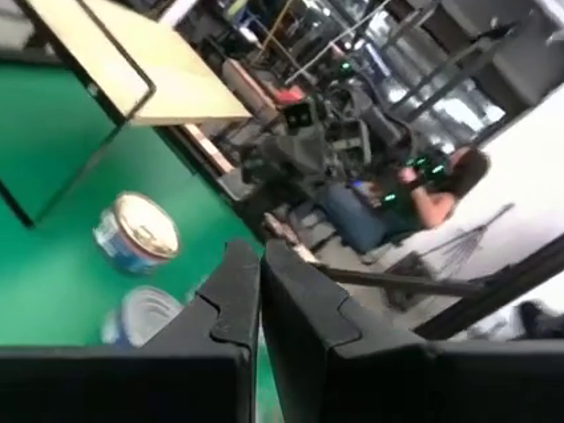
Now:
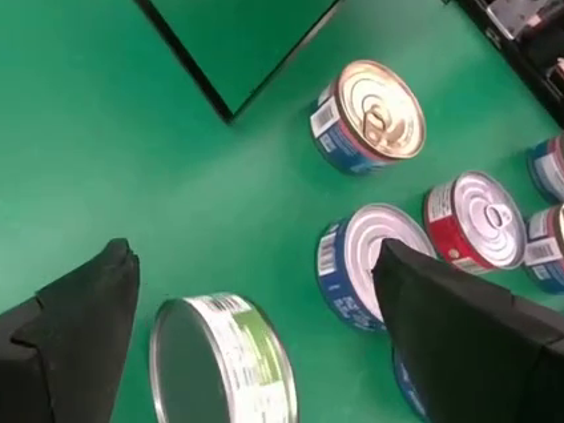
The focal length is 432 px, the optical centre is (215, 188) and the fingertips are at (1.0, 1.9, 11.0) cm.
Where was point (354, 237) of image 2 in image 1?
[132, 308]
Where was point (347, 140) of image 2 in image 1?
[125, 244]
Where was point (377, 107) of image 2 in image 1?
[145, 222]
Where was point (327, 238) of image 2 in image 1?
[111, 313]
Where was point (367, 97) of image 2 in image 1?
[137, 215]
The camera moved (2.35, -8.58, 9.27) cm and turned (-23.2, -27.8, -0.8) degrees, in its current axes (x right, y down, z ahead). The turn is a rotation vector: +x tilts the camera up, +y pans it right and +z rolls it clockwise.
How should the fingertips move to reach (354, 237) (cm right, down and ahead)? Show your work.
Match in image 1: (132, 308)
Lens distortion: small
With the camera's turn undone = (132, 308) rotated by (23.2, 27.8, 0.8) degrees = (348, 127)
Shift in y = 127 − 237 = -110 px
Pixels from centre = 127 − 188 = -61 px
Depth = (focal length × move down − pixels from centre × move ahead) ÷ shift = (432 × (-8.58) − (-61) × 9.27) ÷ (-110) = (-3706.56 − (-565.47)) ÷ (-110) = -3141.09 ÷ (-110) = 28.6 cm
Right of the camera = (x − centre x) × depth ÷ focal length = (354 − 215) × 28.6 ÷ 432 = 9.2 cm
Down from the camera = (y − centre y) × depth ÷ focal length = (237 − 188) × 28.6 ÷ 432 = 3.2 cm
Offset = (right, down, depth) − fingertips = (9.2, 3.2, 28.6) − (1.0, 1.9, 11.0) = (8.2, 1.3, 17.6) cm
If I closed now, would that point be between the fingertips? no
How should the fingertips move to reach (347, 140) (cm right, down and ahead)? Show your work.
Match in image 1: (125, 244)
Lens distortion: small
With the camera's turn undone = (125, 244) rotated by (23.2, 27.8, 0.8) degrees = (343, 61)
Shift in y = 61 − 140 = -79 px
Pixels from centre = 61 − 188 = -127 px
Depth = (focal length × move down − pixels from centre × move ahead) ÷ shift = (432 × (-8.58) − (-127) × 9.27) ÷ (-79) = (-3706.56 − (-1177.29)) ÷ (-79) = -2529.27 ÷ (-79) = 32.0 cm
Right of the camera = (x − centre x) × depth ÷ focal length = (347 − 215) × 32.0 ÷ 432 = 9.8 cm
Down from the camera = (y − centre y) × depth ÷ focal length = (140 − 188) × 32.0 ÷ 432 = -3.6 cm
Offset = (right, down, depth) − fingertips = (9.8, -3.6, 32.0) − (1.0, 1.9, 11.0) = (8.8, -5.5, 21.0) cm
If I closed now, would that point be between the fingertips? no
